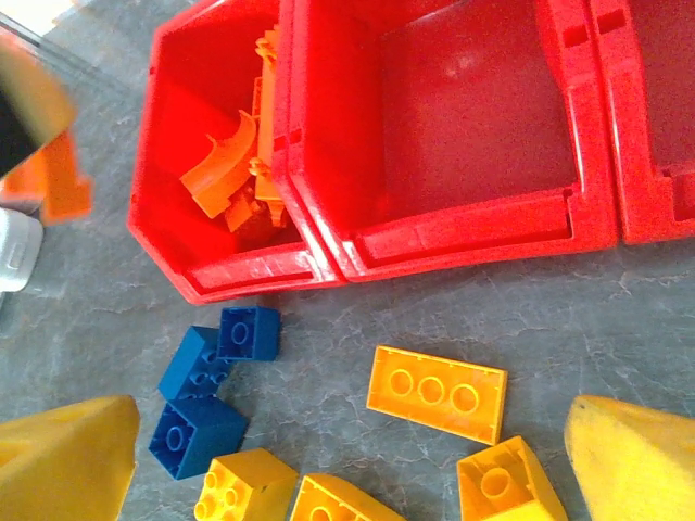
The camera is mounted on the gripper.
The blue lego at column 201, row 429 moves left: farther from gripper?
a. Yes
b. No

a

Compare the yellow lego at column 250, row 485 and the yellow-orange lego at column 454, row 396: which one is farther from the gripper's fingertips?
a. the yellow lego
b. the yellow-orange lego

a

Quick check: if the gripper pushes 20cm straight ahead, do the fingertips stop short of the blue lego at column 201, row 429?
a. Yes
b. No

b

